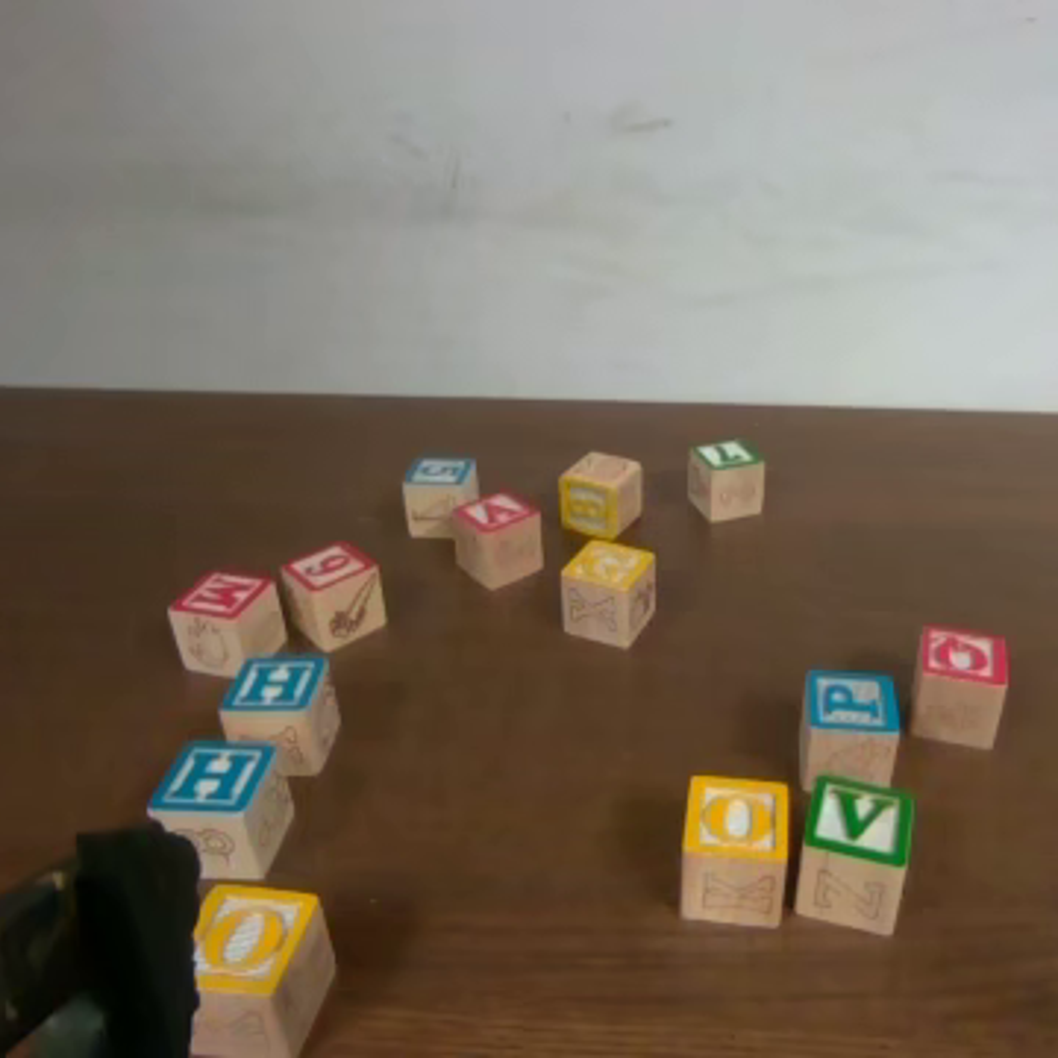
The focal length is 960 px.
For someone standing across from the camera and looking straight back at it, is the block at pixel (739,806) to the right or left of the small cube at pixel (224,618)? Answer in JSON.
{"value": "left"}
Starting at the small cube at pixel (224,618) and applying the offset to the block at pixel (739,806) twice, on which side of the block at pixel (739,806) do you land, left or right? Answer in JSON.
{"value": "right"}
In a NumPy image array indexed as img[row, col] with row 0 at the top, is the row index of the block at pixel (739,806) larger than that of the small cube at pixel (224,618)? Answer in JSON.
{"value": "yes"}
